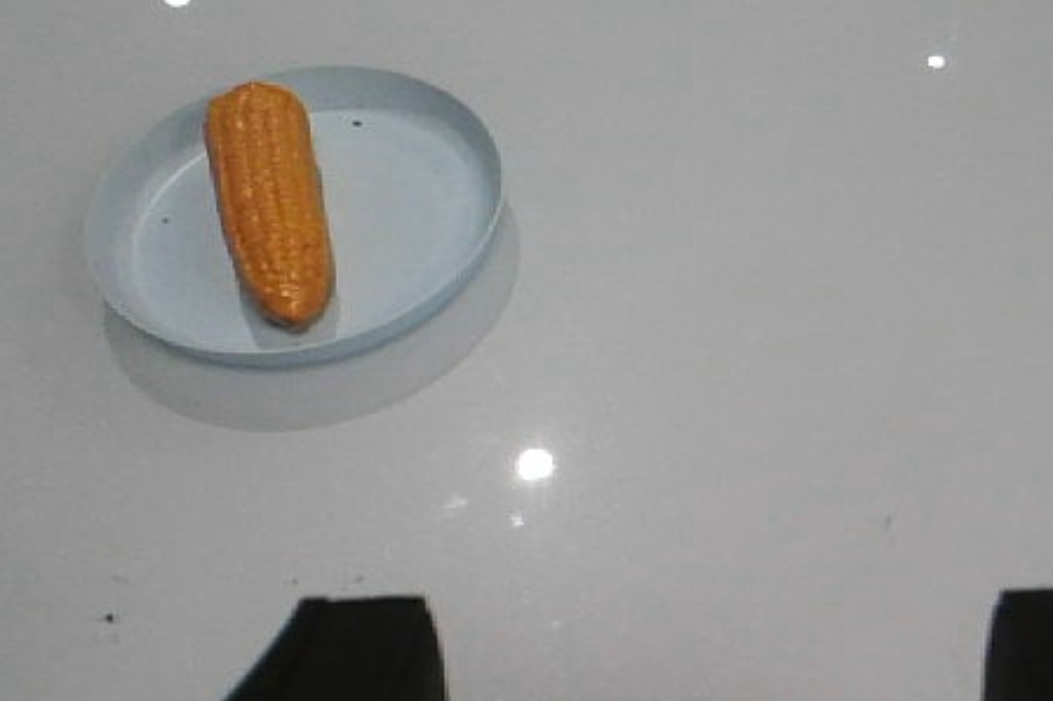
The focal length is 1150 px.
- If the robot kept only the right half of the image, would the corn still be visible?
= no
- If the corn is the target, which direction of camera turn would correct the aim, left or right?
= left
